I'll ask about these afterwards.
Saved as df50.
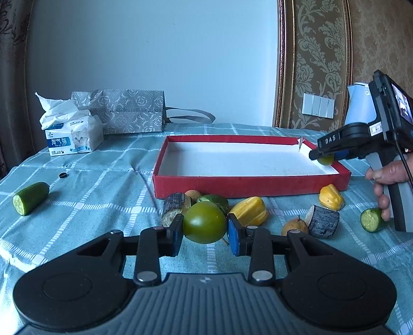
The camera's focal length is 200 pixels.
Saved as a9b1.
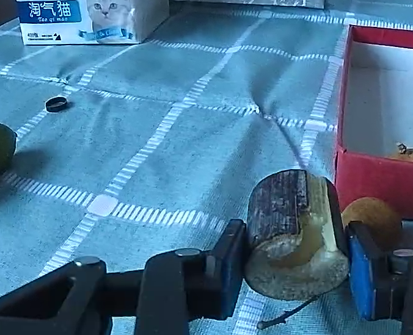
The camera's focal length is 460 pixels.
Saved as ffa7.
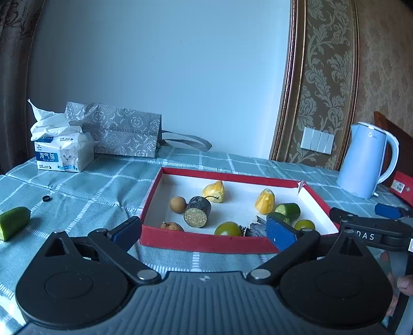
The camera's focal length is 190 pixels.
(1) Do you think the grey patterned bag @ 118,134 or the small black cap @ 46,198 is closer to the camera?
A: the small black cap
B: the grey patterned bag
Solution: A
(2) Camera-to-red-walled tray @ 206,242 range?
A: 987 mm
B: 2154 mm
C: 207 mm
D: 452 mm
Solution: C
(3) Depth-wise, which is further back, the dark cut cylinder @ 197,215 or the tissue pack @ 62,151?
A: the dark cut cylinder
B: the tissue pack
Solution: B
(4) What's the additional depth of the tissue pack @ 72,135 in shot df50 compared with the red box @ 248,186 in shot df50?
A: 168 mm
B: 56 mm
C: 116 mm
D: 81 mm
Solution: C
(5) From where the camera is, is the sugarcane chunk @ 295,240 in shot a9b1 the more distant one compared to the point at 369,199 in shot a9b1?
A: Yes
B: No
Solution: B
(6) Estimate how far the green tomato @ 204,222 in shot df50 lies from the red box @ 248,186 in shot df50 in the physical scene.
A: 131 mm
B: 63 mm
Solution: A
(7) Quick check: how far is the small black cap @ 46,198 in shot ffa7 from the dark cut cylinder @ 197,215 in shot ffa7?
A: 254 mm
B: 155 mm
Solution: A
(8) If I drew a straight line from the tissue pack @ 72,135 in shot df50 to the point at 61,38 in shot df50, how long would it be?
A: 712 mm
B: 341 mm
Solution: A
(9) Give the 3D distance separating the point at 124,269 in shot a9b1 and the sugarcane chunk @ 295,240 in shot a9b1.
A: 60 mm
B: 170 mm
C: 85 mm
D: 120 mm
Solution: C
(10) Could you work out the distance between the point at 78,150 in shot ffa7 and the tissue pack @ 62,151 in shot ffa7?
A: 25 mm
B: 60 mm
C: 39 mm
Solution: C
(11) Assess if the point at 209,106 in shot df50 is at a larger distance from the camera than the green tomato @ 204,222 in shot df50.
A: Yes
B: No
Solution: A
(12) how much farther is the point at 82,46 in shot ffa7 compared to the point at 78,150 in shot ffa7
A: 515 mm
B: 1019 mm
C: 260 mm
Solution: C
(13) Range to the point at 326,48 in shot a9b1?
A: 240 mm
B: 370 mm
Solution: B
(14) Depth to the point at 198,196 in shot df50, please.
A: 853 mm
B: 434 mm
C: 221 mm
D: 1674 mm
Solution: C
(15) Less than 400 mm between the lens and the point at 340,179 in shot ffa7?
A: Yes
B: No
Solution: B
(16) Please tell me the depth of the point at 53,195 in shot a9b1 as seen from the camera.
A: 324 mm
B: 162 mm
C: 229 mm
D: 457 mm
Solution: C
